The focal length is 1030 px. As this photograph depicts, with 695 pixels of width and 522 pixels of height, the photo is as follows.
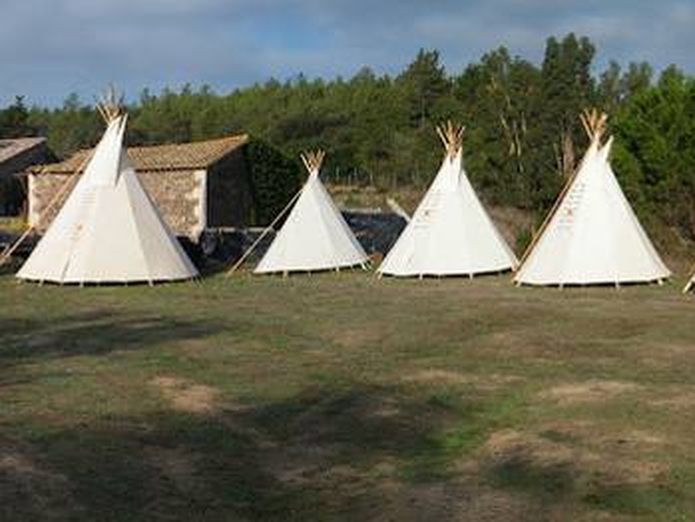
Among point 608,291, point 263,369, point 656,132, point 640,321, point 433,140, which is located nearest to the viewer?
point 263,369

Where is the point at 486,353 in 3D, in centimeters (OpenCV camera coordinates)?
(129, 86, 953)

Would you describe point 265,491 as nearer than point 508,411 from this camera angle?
Yes

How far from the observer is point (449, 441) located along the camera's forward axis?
20.7ft

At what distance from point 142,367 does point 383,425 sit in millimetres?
3048

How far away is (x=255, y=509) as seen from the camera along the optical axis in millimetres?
4935

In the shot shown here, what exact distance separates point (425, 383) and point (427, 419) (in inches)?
49.0

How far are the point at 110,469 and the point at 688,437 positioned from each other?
337 cm

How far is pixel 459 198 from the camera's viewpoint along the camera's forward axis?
59.8 feet

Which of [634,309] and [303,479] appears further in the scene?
[634,309]

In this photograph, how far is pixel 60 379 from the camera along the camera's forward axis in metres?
8.36

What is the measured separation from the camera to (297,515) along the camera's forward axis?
4.83 m

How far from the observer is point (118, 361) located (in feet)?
30.5

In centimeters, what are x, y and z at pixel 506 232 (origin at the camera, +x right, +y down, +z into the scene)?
(439, -80, 2827)

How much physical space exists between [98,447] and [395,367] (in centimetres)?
340

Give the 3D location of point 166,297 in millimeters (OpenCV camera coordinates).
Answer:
(-2621, 533, 14823)

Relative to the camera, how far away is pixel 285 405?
24.1 ft

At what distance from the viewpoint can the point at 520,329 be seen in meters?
11.0

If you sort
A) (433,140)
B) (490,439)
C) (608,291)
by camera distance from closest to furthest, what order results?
1. (490,439)
2. (608,291)
3. (433,140)

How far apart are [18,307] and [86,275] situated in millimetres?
2914

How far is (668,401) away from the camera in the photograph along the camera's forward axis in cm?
719

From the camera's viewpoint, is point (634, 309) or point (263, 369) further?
point (634, 309)

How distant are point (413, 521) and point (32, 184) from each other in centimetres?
2784
